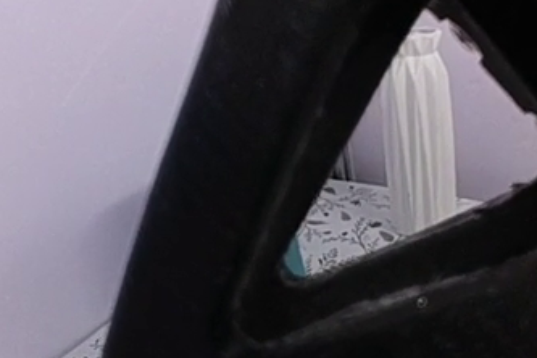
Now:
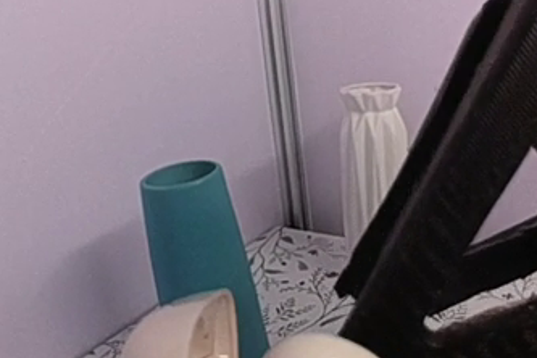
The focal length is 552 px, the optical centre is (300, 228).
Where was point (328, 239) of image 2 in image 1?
[370, 189]
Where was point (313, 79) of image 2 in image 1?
hidden
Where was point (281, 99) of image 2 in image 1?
hidden
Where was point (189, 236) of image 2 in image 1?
hidden
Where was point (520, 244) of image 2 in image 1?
moved
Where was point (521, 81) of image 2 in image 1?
moved
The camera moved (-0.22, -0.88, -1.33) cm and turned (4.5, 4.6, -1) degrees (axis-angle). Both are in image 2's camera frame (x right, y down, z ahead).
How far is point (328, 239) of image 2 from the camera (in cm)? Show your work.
In image 1: (370, 189)
Lens distortion: small
With the camera's turn undone = (370, 189) rotated by (-4.5, -4.6, 1) degrees = (325, 233)
Shift in y = 233 - 239 = -6 px, too small to triangulate
Depth by eye ≈ 81.6 cm
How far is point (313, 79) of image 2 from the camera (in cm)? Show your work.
In image 1: hidden, so can't triangulate
Depth by eye ≈ 80.0 cm
